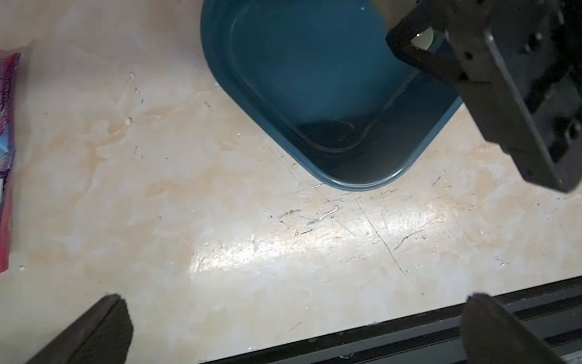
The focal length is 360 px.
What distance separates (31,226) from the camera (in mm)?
259

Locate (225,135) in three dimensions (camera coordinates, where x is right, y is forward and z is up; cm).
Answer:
(-5.0, 26.9, 3.4)

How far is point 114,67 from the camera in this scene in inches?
9.71

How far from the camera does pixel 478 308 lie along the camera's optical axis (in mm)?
93

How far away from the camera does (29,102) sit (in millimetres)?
243

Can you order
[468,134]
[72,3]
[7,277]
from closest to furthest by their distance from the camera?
[72,3]
[7,277]
[468,134]

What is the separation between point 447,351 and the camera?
334 millimetres

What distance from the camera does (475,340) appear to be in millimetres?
96

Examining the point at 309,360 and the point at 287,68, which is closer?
the point at 287,68

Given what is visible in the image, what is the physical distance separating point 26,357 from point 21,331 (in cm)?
1.8

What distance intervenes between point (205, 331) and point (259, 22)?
226mm

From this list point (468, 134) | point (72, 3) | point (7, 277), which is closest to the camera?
point (72, 3)

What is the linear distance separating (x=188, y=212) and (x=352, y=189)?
127 millimetres

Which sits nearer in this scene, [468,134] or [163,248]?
[163,248]

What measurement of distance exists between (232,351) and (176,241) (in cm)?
9.3

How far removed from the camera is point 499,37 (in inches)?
3.77

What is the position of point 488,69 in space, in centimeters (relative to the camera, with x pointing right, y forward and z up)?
(6.0, 10.4, 3.2)

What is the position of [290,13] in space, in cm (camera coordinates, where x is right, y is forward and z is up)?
(-0.1, 25.6, 12.1)

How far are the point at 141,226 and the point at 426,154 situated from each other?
232 mm

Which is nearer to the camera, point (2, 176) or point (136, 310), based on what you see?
point (2, 176)

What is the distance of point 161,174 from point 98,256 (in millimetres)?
71

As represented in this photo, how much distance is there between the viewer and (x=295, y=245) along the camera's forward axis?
0.970ft

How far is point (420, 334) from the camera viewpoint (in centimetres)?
32.6
